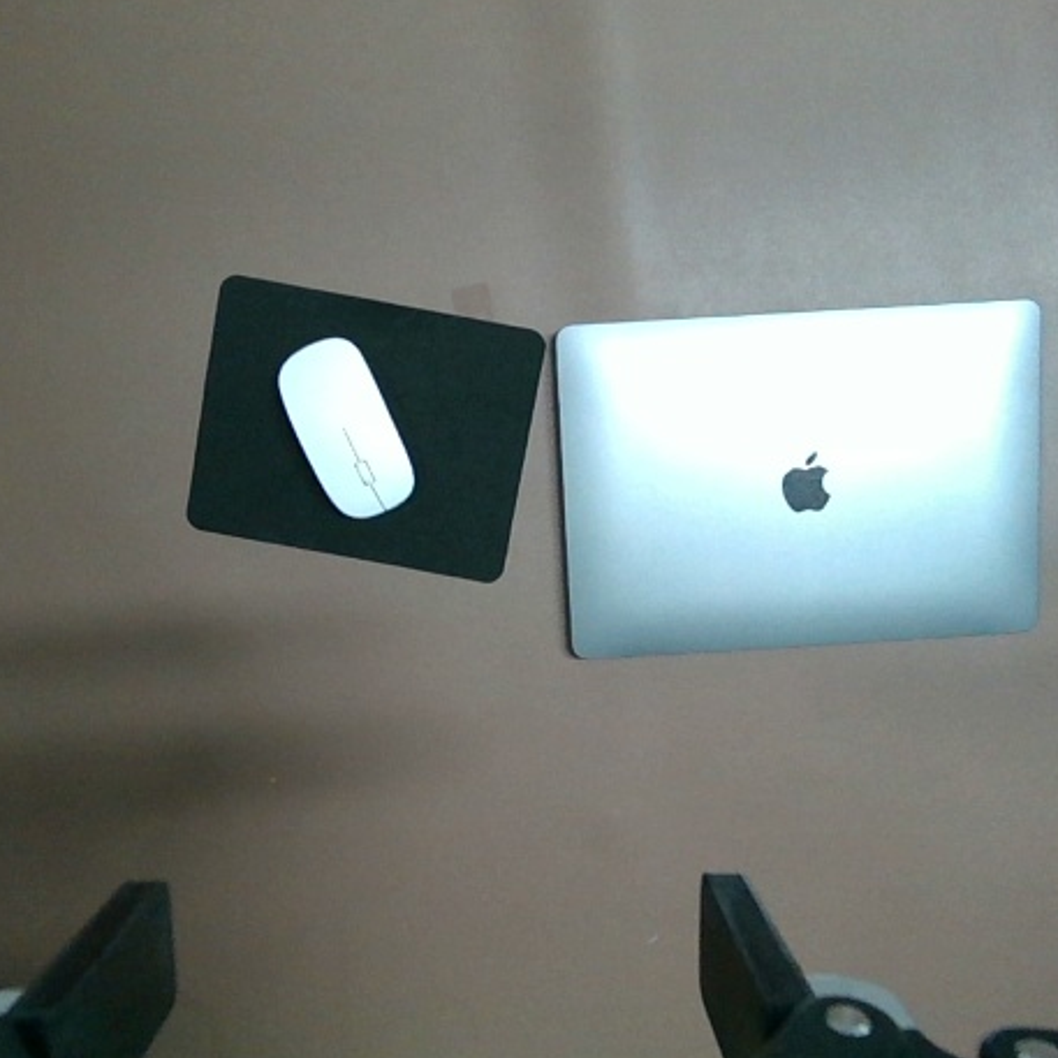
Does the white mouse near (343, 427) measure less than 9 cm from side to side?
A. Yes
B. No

A

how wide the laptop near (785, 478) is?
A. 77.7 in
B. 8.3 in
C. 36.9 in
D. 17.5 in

B

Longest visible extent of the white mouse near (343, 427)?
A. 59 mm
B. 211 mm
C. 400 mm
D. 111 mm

D

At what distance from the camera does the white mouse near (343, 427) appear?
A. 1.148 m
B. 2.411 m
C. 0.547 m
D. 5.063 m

C

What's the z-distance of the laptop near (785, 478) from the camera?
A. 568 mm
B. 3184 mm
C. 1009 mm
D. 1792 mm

A

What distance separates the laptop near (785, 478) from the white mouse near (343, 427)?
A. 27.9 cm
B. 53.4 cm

A

